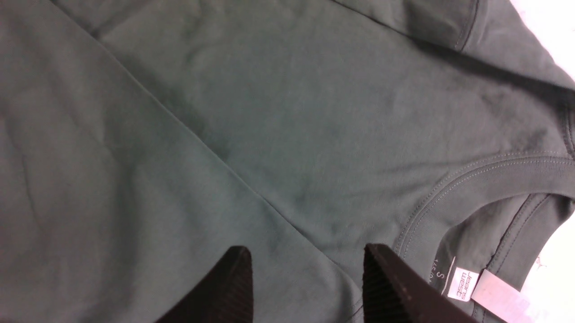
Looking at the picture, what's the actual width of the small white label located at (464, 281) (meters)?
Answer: 0.015 metres
